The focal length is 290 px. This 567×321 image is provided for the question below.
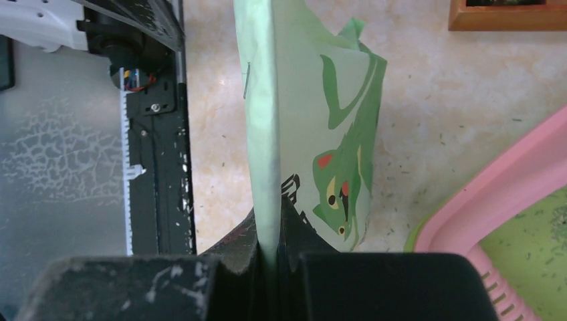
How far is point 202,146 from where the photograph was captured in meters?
0.481

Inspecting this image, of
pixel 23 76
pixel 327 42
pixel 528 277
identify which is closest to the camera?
pixel 327 42

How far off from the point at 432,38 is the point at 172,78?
0.409m

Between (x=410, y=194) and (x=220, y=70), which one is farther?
(x=220, y=70)

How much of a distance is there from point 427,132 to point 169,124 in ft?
1.337

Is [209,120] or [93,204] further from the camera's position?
[93,204]

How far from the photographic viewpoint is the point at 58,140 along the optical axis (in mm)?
554

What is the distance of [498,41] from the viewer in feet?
1.232

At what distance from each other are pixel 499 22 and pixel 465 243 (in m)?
0.281

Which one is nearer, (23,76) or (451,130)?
(451,130)

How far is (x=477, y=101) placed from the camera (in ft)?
1.242

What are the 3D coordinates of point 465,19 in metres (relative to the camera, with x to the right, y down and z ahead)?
(0.228, -0.179, 0.358)

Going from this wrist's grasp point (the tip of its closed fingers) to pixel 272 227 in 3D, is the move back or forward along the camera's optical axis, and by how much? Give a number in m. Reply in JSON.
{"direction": "back", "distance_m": 0.062}

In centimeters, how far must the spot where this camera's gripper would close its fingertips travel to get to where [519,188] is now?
24.1

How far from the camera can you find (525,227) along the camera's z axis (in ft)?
1.166

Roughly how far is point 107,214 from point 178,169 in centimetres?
16.3

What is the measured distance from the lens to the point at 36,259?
1.816 ft

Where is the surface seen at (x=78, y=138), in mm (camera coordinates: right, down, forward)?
(-389, -46, 542)

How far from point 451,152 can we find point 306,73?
0.348 metres

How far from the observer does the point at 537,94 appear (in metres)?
0.362

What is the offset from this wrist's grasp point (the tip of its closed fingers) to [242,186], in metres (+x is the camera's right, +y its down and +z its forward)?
(-0.062, 0.018, 0.311)

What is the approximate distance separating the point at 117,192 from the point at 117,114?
0.142 m

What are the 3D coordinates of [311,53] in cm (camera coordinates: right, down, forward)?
(1.1, -4.3, 11.5)

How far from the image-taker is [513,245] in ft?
1.174

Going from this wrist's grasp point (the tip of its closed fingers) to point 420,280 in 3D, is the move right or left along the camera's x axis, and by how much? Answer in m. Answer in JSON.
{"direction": "right", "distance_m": 0.020}

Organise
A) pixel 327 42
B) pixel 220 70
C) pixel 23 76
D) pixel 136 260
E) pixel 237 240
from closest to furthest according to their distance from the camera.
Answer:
pixel 136 260, pixel 237 240, pixel 327 42, pixel 220 70, pixel 23 76

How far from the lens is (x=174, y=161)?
49.1cm
